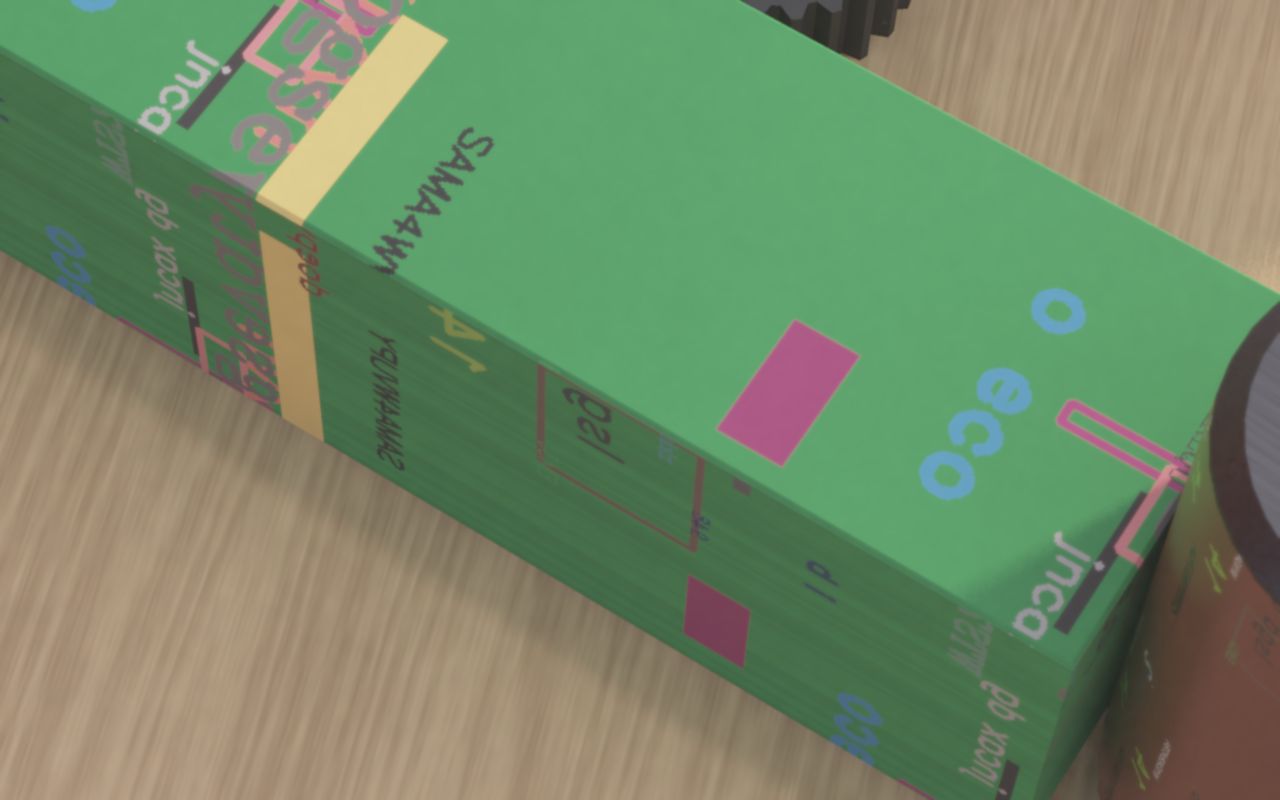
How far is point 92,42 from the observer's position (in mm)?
586

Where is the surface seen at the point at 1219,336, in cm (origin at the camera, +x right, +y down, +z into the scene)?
(8.7, -1.0, 56.7)

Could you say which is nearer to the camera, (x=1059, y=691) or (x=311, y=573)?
(x=1059, y=691)

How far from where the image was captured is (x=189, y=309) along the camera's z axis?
62.3cm

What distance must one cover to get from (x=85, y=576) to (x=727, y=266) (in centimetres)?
12.8

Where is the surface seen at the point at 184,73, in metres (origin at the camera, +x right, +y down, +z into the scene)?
(-0.071, -0.051, 0.584)

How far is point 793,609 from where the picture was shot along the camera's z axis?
579 millimetres

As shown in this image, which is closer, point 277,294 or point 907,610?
point 907,610

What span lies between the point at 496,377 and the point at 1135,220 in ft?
0.331

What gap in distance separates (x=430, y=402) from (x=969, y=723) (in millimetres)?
99

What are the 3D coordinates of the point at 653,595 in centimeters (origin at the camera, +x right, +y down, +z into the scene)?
(0.2, 3.2, 60.6)

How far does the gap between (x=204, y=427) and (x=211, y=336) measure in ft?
0.060

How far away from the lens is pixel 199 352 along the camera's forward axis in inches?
25.03

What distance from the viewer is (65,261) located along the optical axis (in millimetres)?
638

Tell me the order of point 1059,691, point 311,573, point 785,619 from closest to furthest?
point 1059,691
point 785,619
point 311,573

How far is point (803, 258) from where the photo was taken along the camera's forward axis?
1.874 feet

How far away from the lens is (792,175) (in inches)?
22.76

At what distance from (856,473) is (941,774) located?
0.067 m

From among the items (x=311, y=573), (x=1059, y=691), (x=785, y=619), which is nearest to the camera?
(x=1059, y=691)

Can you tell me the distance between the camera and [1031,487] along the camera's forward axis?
1.817ft

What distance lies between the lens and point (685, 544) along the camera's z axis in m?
0.584

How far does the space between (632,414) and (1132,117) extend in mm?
153

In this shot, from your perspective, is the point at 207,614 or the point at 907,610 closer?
the point at 907,610
